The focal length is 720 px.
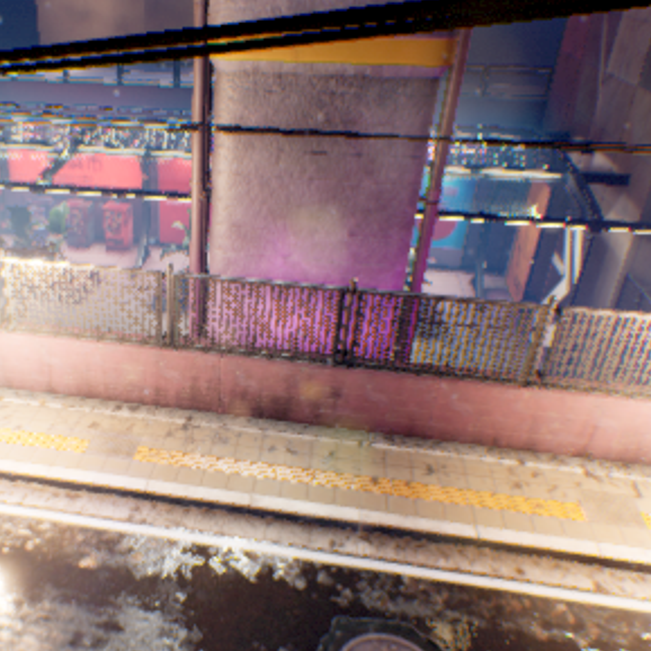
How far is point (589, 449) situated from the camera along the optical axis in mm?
10816

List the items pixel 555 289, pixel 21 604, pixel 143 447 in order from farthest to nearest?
pixel 555 289, pixel 143 447, pixel 21 604

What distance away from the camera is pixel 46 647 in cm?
682

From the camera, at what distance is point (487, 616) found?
8.23 metres

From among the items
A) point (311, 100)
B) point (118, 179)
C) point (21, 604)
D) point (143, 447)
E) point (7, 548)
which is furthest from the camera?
point (118, 179)

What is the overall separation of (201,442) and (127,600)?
293 cm

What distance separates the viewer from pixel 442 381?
411 inches

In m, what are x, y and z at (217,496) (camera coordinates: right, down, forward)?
(-1.43, 2.24, 9.08)

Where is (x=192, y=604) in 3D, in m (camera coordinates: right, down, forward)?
(-1.49, 3.13, 7.67)

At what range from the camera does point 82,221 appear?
108ft

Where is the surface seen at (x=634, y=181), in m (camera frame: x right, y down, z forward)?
(7.77, -3.63, 21.56)

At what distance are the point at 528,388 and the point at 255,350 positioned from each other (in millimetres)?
3750

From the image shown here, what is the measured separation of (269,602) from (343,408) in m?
3.46

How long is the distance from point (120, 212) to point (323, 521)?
26.2m

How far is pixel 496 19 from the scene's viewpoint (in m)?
2.34

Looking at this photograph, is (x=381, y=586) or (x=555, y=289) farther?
(x=555, y=289)

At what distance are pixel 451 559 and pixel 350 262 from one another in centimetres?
469

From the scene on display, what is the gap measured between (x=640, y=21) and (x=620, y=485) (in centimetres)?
1678

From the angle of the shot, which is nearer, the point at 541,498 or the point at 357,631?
the point at 357,631

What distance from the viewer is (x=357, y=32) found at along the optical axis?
2.49 m

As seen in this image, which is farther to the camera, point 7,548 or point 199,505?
point 199,505

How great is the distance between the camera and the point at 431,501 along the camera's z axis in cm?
960

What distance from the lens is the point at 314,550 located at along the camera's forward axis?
874 centimetres
